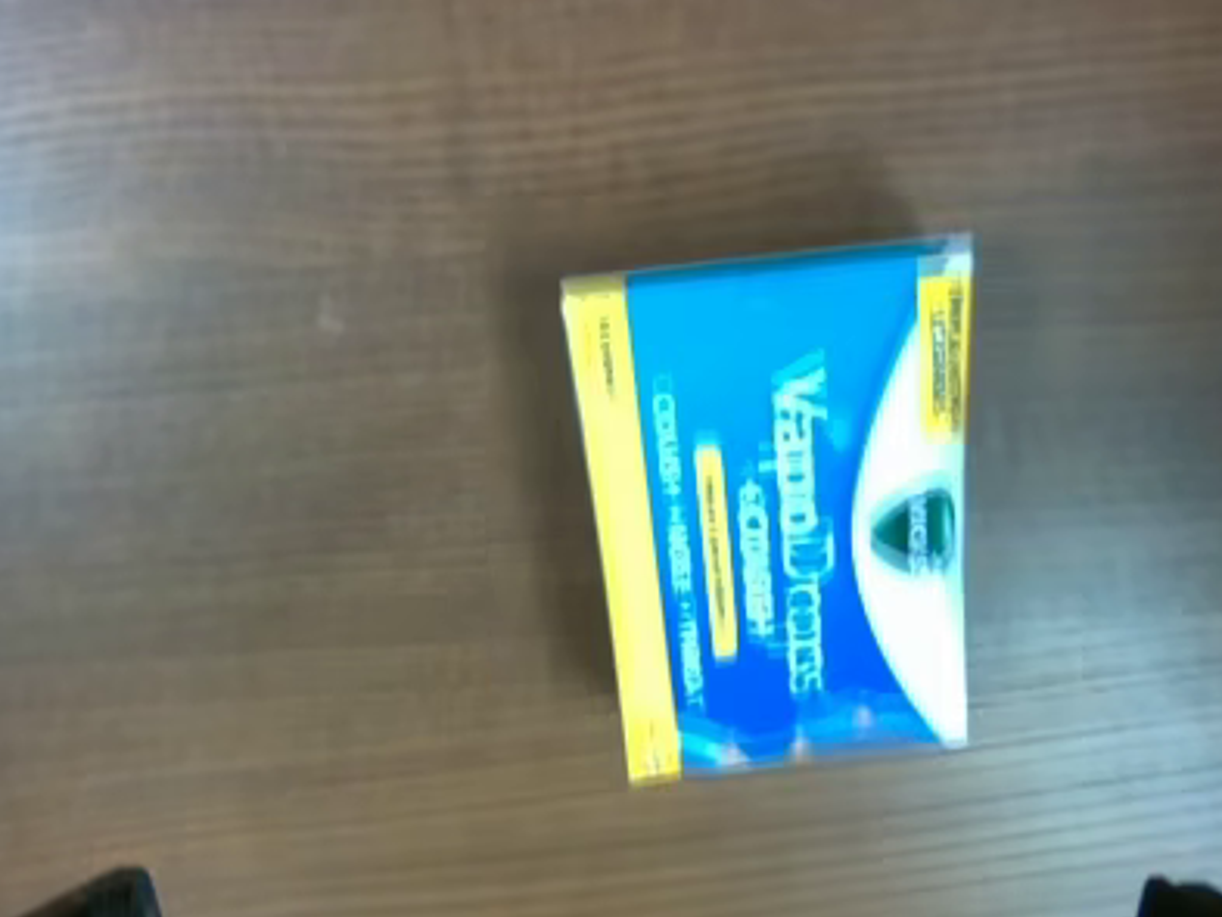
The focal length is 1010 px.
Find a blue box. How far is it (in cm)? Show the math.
Position in the image: (769, 368)
Opposite edges: (601, 531), (962, 491)
Size in the image = √((962 - 601)² + (531 - 491)²) = 363 px
Actual size ≈ 7.5 cm
Depth = focal length × actual size / size in the image = 1010 × 7.5 / 363 = 20.9 cm
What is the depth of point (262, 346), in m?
0.220
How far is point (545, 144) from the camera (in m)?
0.208
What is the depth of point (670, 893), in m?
0.286
